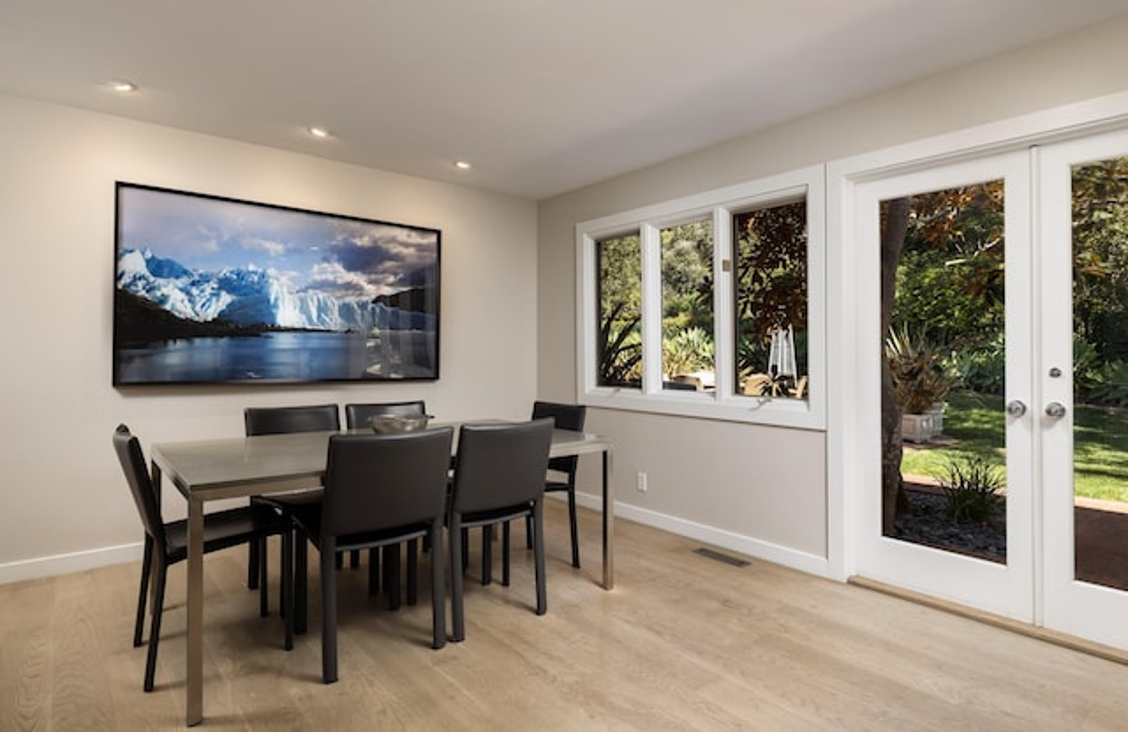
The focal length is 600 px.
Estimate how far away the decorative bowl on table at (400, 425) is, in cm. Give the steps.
Edge pixels: (371, 424), (428, 424)
Actual size ≈ 26.4 cm
Size in the image = 428 - 371 = 57 px
Distance from the camera = focal length · actual size / size in the image = 600 · 26.4 / 57 = 277.9 cm
